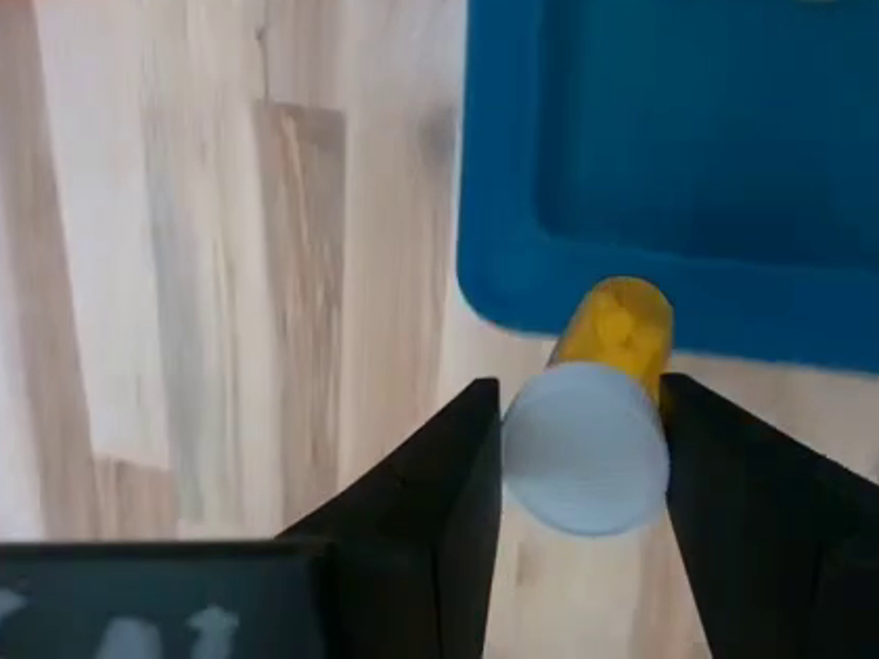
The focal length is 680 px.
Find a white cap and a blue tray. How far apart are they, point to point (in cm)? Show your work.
White cap: pixel (584, 442), depth ≈ 9.7 cm
Blue tray: pixel (873, 168), depth ≈ 23.4 cm
Offset in the image plane ≈ 13.1 cm
Depth offset = 23.4 - 9.7 = 13.7 cm
Straight-line distance = √(offset in the image plane² + depth offset²) = √(13.1² + 13.7²) = 19.0 cm
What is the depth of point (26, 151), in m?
0.29
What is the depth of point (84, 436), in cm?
34.1
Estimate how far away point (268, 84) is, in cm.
26.2
